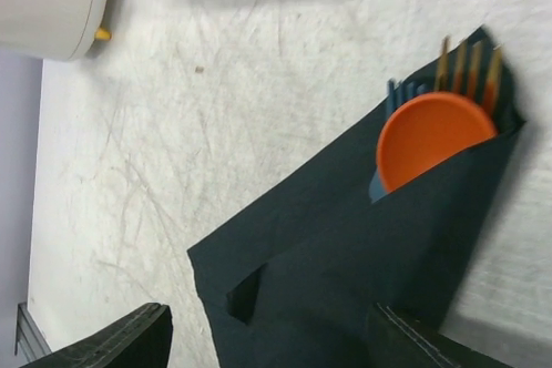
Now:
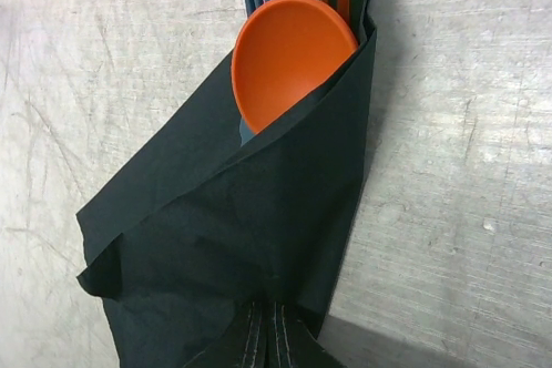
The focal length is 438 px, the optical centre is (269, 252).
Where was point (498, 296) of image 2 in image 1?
out of view
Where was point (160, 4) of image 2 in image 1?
[256, 119]
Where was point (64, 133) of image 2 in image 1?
[161, 196]
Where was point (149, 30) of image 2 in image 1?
[244, 135]
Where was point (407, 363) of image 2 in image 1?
out of view
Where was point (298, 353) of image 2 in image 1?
on the gripper
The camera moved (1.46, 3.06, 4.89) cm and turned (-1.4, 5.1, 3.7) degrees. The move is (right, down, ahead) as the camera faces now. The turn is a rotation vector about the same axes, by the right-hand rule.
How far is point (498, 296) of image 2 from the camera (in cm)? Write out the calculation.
Same point in image 1: out of view, so can't triangulate
Estimated depth ≈ 10.6 cm
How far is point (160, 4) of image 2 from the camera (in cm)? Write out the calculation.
Same point in image 1: (256, 119)
Lens distortion: small
Corrected for the turn = (256, 119) rotated by (1.4, -5.1, -3.7) degrees = (207, 109)
Disparity in y = 109 - 4 = 105 px
Pixels from centre = 109 - 252 = -143 px
Depth = (focal length * move down - pixels from centre * move ahead) / disparity = (438 * 3.06 - (-143) * 4.89) / 105 = (1340.28 - (-699.27)) / 105 = 2039.55 / 105 = 19.4 cm
